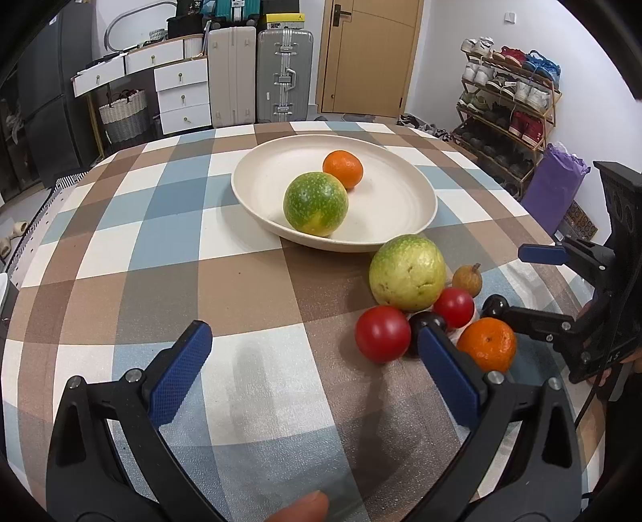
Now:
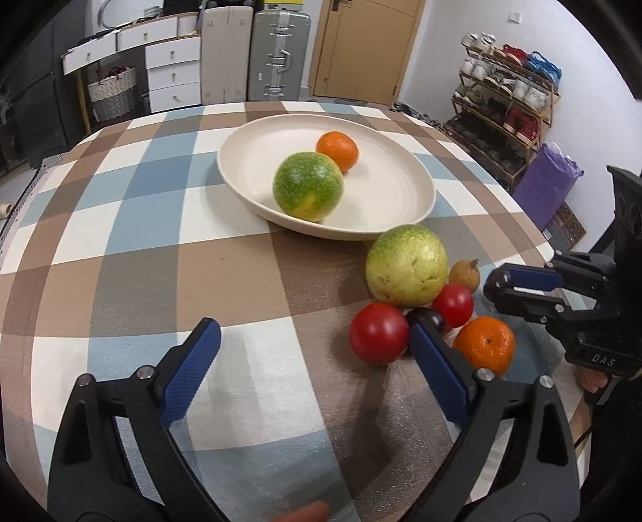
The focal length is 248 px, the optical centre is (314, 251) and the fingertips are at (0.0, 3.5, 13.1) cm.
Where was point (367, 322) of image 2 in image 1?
[370, 324]
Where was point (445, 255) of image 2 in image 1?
[441, 261]
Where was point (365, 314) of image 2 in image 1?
[368, 317]
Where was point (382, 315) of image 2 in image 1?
[384, 318]
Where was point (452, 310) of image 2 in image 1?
[452, 311]
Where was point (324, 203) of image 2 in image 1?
[330, 220]
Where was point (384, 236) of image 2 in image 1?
[384, 247]
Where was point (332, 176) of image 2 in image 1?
[336, 193]
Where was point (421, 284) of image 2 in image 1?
[417, 289]
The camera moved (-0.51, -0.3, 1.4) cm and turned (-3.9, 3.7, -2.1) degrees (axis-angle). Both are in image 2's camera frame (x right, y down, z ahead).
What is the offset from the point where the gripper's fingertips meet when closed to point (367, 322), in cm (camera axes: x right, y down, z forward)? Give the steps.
In image 1: (370, 324)
Lens distortion: small
With the camera's turn undone = (370, 324) rotated by (3.9, -3.7, 2.1) degrees = (350, 307)
Disparity in x = 350 - 367 = -17 px
Pixels from centre = 350 - 314 = 36 px
Depth = (focal length · move right - pixels from centre · move ahead) / disparity = (248 · (-0.51) - 36 · 1.4) / (-17) = (-126.48 - 50.4) / (-17) = -176.88 / (-17) = 10.4 cm
Right of the camera = (x - centre x) · depth / focal length = (367 - 314) · 10.4 / 248 = 2.2 cm
Down from the camera = (y - centre y) · depth / focal length = (322 - 251) · 10.4 / 248 = 3.0 cm
From the fingertips = (right, down, depth) - fingertips = (2.2, 3.0, 10.4) - (0.0, 3.5, 13.1) = (2.2, -0.5, -2.7) cm
Between the fingers? maybe
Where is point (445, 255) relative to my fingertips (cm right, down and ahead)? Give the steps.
In image 1: (441, 261)
Lens distortion: significant, but it mostly cancels in the depth
With the camera's turn undone = (441, 261) rotated by (3.9, -3.7, 2.1) degrees = (421, 248)
Disparity in x = 421 - 445 = -24 px
Pixels from centre = 421 - 314 = 107 px
Depth = (focal length · move right - pixels from centre · move ahead) / disparity = (248 · (-0.51) - 107 · 1.4) / (-24) = (-126.48 - 149.8) / (-24) = -276.28 / (-24) = 11.5 cm
Right of the camera ≈ 6.8 cm
Down from the camera ≈ 0.2 cm
From the fingertips = (right, down, depth) - fingertips = (6.8, 0.2, 11.5) - (0.0, 3.5, 13.1) = (6.8, -3.3, -1.6) cm
Between the fingers? no
